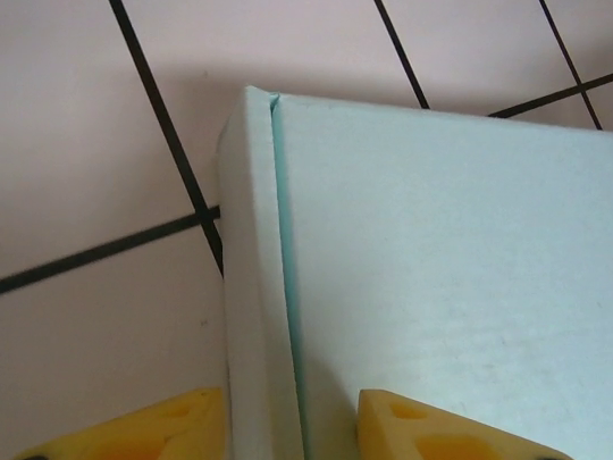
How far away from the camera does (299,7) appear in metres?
0.165

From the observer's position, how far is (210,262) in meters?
0.131

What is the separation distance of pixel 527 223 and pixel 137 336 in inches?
4.44

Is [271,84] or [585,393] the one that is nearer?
[585,393]

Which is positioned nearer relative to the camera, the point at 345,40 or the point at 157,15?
the point at 157,15

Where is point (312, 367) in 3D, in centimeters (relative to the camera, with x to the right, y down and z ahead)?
(0.1, 2.8, 9.1)

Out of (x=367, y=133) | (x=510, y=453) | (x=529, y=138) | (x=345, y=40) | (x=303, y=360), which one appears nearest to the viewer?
(x=510, y=453)

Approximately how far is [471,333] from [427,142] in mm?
50

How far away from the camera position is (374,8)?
18.1cm

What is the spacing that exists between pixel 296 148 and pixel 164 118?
5.4 cm

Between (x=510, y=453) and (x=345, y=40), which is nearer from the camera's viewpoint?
(x=510, y=453)

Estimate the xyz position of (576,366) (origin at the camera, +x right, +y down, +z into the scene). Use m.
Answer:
(0.073, 0.037, 0.123)

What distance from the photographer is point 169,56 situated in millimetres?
140

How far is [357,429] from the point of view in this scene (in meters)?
0.095

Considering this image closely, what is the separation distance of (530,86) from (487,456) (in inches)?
7.45

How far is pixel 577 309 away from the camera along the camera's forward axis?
0.129 metres

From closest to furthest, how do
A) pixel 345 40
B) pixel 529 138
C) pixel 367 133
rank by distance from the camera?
pixel 367 133 < pixel 529 138 < pixel 345 40

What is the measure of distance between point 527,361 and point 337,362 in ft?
0.182

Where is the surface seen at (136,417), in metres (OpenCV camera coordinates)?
(-0.029, 0.032, 0.074)

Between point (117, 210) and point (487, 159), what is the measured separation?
10.5 cm

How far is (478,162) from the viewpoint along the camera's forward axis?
127mm

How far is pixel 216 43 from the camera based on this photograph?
0.148m

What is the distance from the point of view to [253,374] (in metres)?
0.094
